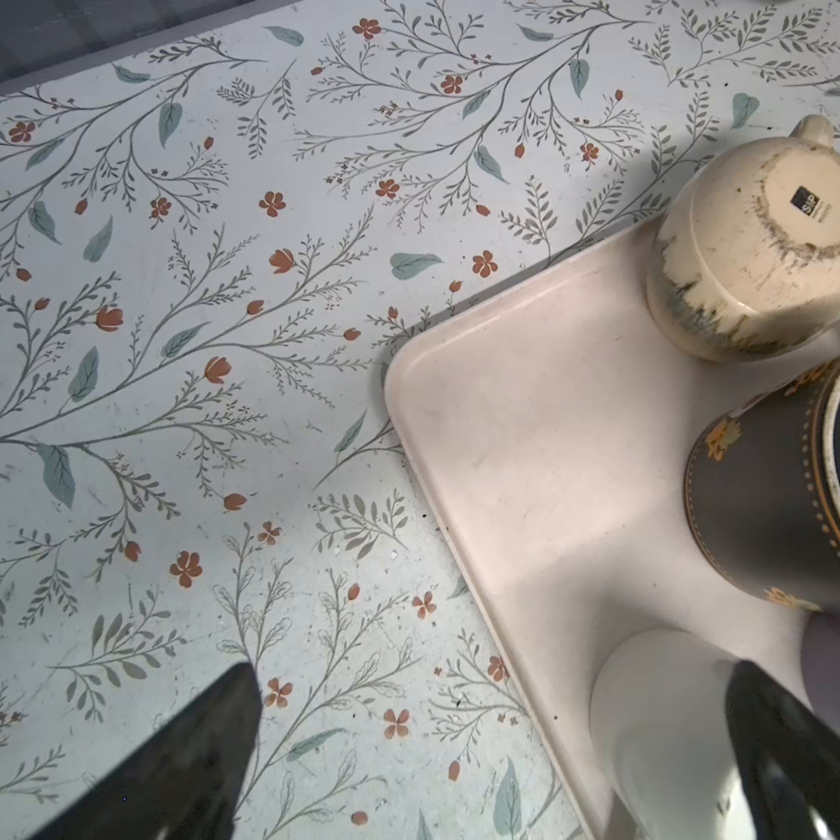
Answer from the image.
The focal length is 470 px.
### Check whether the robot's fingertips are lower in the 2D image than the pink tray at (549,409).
Yes

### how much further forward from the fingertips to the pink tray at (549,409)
Approx. 19 centimetres

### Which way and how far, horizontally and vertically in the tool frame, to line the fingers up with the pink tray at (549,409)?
3 centimetres right; 3 centimetres down

